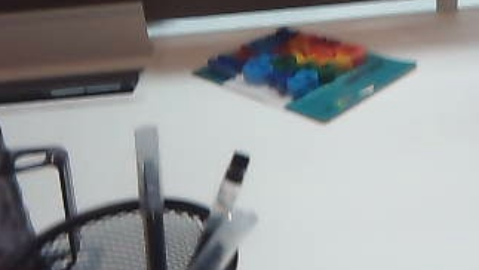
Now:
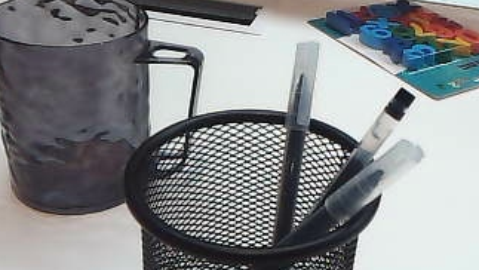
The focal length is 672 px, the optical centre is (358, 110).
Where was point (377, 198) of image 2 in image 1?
[230, 262]
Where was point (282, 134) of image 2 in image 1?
[140, 219]
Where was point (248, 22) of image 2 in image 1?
[130, 90]
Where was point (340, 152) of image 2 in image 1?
[199, 221]
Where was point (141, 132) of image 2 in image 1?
[24, 241]
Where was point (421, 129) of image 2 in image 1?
[313, 157]
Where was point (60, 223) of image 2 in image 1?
out of view
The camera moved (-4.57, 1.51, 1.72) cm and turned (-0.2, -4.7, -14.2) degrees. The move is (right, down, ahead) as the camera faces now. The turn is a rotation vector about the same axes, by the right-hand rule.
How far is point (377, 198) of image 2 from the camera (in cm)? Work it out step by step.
Match in image 1: (230, 262)
Lens distortion: small
Corrected for the turn = (230, 262) rotated by (0.2, 4.7, 14.2) degrees = (253, 229)
Shift in x = 253 - 377 = -124 px
Pixels from centre = 253 - 358 = -105 px
Depth = (focal length * move right - pixels from centre * move ahead) / shift = (672 * (-4.57) - (-105) * 1.72) / (-124) = (-3071.04 - (-180.6)) / (-124) = -2890.44 / (-124) = 23.3 cm
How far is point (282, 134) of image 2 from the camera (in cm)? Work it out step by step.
Match in image 1: (140, 219)
Lens distortion: small
Corrected for the turn = (140, 219) rotated by (0.2, 4.7, 14.2) degrees = (180, 165)
Shift in x = 180 - 282 = -102 px
Pixels from centre = 180 - 358 = -178 px
Depth = (focal length * move right - pixels from centre * move ahead) / shift = (672 * (-4.57) - (-178) * 1.72) / (-102) = (-3071.04 - (-306.16)) / (-102) = -2764.88 / (-102) = 27.1 cm
